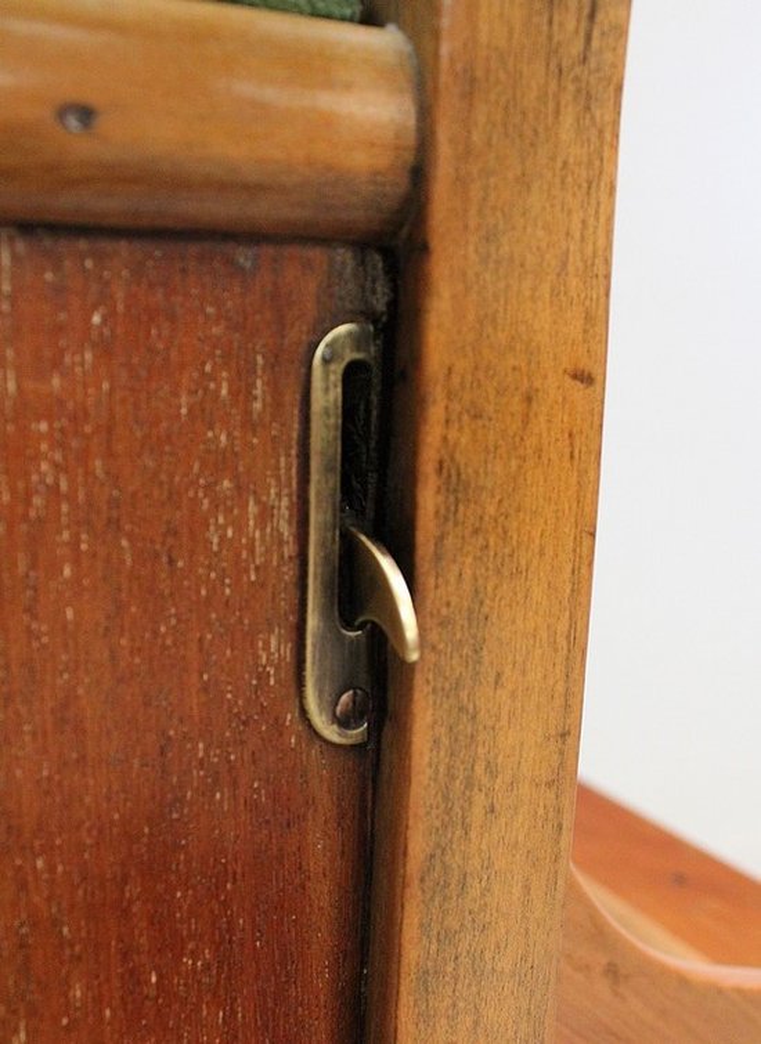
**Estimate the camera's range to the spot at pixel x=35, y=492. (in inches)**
Approximately 10.8 inches.

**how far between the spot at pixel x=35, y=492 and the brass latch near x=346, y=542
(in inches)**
Approximately 2.3 inches.

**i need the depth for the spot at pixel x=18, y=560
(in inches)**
Approximately 10.8 inches.

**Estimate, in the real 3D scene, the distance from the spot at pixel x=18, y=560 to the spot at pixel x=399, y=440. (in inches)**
Approximately 2.8 inches.

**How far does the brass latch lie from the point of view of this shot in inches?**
Approximately 11.8 inches.

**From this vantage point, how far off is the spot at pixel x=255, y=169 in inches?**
Approximately 10.6 inches.

